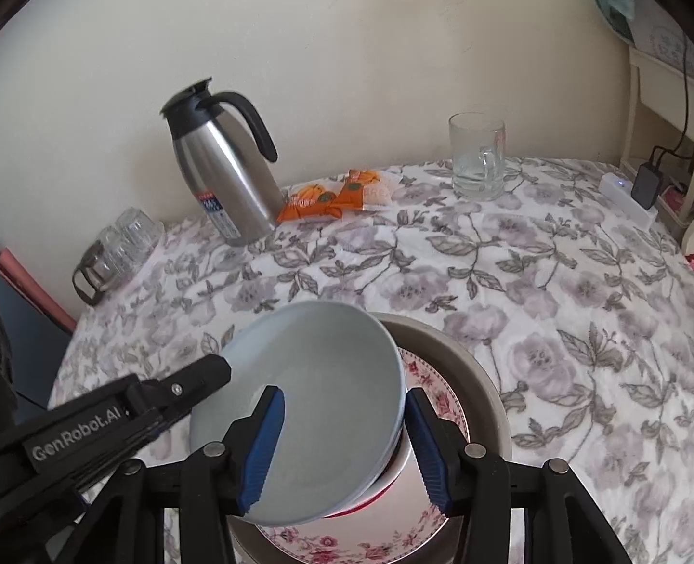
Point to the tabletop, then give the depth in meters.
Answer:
(553, 289), 0.274 meters

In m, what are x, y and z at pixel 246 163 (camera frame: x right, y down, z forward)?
(-0.147, -0.181, 0.401)

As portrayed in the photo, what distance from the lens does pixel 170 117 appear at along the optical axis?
320 millimetres

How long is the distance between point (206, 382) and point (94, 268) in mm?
647

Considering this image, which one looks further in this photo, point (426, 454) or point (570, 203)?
point (570, 203)

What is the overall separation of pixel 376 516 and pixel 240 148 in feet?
1.531

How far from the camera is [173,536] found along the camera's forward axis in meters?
0.194

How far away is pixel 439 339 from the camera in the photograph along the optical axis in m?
0.217

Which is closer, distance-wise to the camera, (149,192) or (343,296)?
(343,296)

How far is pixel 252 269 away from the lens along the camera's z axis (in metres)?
0.417

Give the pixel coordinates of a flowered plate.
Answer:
[441, 407]

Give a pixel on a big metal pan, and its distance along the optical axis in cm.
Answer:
(475,374), 19.1 cm

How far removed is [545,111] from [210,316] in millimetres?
688

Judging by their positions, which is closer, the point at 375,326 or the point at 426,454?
the point at 426,454

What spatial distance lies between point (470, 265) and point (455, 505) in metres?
0.305

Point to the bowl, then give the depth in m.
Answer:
(307,409), 0.139 m

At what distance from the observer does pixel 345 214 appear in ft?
1.450

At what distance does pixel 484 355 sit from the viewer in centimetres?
25.7

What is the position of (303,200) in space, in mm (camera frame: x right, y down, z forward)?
(-65, -126, 438)

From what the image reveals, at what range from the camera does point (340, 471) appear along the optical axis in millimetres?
106

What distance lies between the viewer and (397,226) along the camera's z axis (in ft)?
1.257
